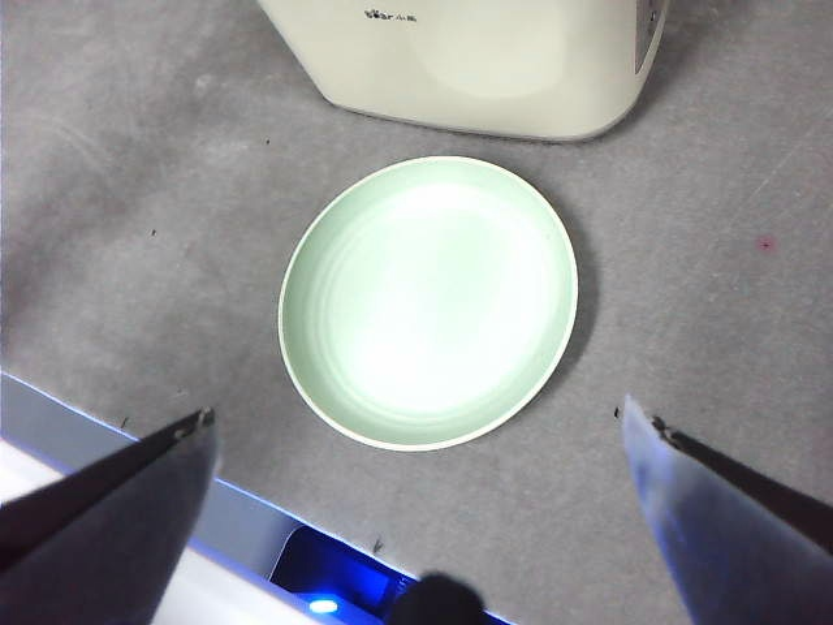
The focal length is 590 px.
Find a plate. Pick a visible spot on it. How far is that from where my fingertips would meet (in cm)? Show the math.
Where the fingertips would meet: at (426, 424), depth ≈ 13.4 cm
Plate: at (430, 292), depth ≈ 39.6 cm
Forward = object depth - fingertip depth = 39.6 - 13.4 = 26.2 cm
Right of the fingertips ≈ 0.2 cm
Down from the fingertips ≈ -3.8 cm
Straight-line distance = √(forward² + right² + down²) = √(26.2² + 0.2² + (-3.8)²) = 26.5 cm
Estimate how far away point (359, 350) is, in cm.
39.6
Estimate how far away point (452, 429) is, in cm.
35.2
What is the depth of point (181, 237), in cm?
47.8
